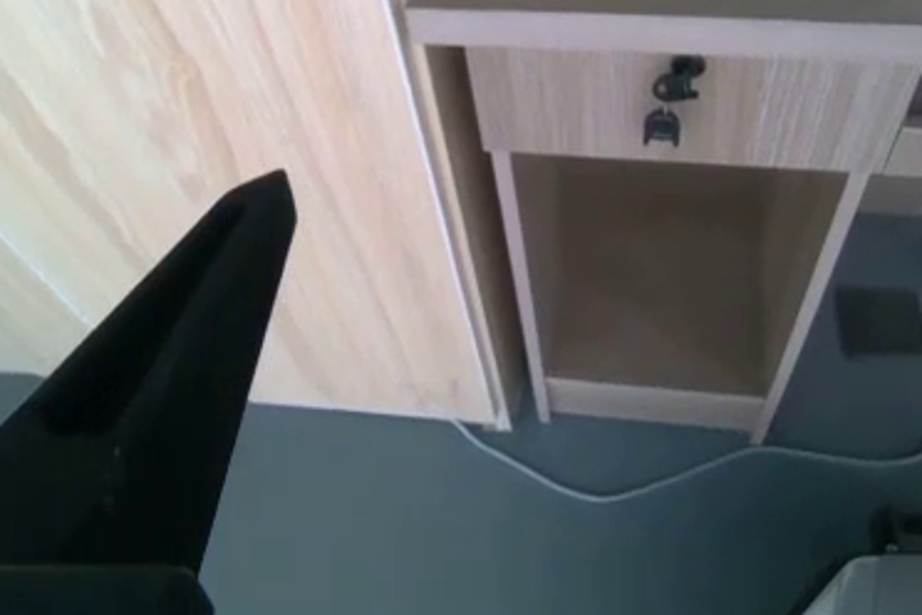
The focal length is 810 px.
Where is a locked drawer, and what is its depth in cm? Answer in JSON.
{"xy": [754, 112], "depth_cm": 56.4}
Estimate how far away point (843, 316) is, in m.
1.158
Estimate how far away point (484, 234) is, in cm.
74.0
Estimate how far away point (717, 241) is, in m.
1.091
